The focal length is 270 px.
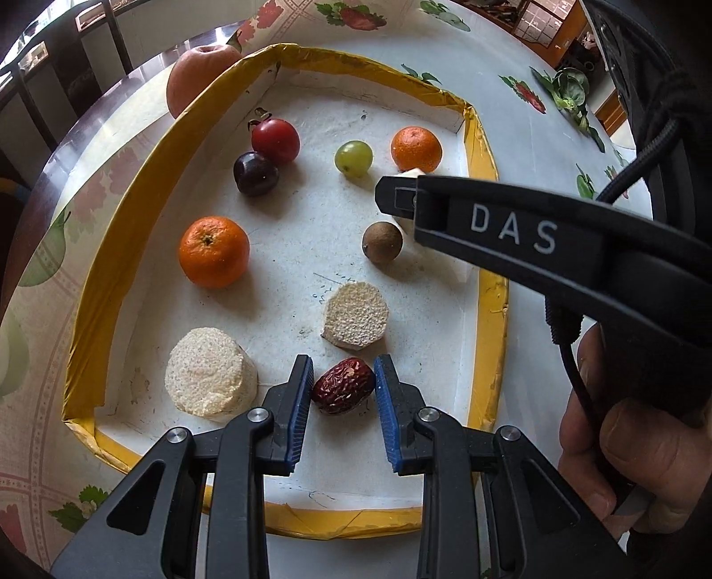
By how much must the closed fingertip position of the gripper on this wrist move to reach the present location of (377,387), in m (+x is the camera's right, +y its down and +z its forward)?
(0.015, 0.006, -0.019)

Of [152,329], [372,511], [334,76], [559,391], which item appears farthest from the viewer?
[334,76]

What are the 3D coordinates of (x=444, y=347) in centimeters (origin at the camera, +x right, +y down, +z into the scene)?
(5.6, 3.0, 14.2)

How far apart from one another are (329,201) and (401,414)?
0.423 feet

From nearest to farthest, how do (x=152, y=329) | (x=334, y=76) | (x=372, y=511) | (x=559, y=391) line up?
(x=372, y=511), (x=152, y=329), (x=559, y=391), (x=334, y=76)

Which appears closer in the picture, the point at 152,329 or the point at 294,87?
the point at 152,329

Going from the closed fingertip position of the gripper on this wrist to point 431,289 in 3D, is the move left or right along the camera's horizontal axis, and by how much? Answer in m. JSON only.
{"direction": "right", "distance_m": 0.052}

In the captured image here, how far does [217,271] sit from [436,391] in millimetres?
125

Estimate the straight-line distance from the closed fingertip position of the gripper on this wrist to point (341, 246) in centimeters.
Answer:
6.5

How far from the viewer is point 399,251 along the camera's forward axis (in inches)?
6.22

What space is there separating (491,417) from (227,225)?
0.493 feet

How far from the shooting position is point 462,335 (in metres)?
0.14

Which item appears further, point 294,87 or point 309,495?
point 294,87

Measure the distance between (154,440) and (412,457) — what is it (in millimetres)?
124

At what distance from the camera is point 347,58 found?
0.554 feet

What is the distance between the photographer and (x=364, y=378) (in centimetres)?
11.2

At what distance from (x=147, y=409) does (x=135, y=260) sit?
77 mm

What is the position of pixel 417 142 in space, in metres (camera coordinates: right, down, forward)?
(0.049, -0.097, 0.155)

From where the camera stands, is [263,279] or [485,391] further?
[263,279]

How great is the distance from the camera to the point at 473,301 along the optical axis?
0.15 meters

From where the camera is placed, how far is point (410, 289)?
0.15 m

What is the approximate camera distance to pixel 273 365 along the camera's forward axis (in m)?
0.13

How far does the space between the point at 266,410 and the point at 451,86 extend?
0.33 metres

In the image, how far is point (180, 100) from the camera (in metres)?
0.14

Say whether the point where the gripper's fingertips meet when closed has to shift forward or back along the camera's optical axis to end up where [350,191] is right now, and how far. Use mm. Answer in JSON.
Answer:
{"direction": "forward", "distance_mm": 37}

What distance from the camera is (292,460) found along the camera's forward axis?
67 millimetres

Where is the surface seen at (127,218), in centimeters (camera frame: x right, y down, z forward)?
(-10.4, -3.6, 9.9)
